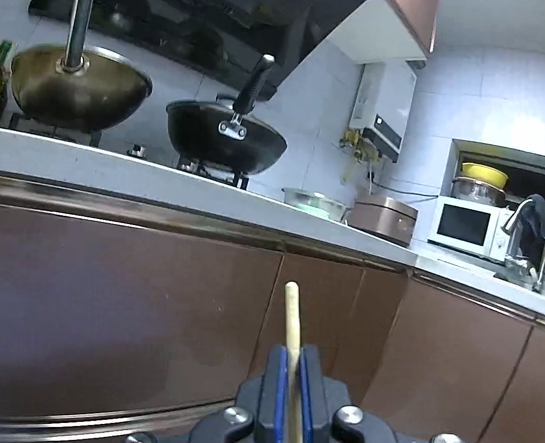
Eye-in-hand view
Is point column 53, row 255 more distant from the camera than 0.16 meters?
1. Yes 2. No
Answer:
1
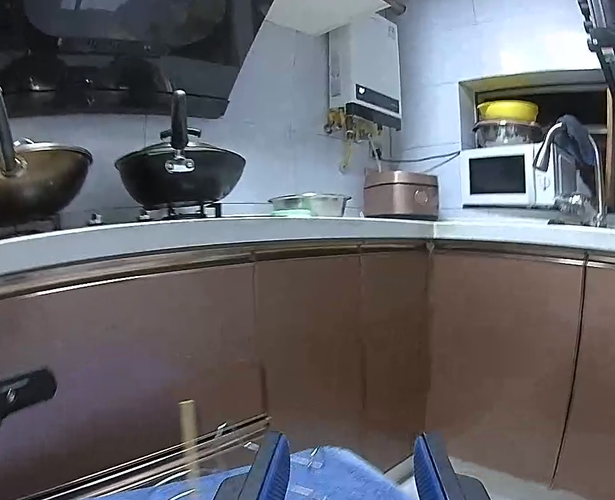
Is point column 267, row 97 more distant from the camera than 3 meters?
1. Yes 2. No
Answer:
2
